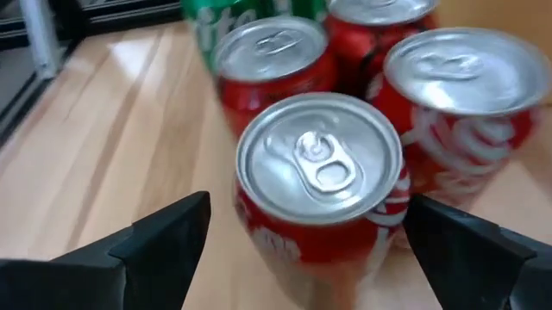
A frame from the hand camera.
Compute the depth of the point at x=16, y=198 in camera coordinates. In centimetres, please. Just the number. 23.5
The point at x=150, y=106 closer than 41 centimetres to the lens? yep
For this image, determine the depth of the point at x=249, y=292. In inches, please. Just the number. 6.6
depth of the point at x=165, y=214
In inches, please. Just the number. 3.2
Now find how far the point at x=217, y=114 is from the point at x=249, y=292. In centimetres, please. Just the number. 15.7
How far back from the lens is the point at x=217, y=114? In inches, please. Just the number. 10.2
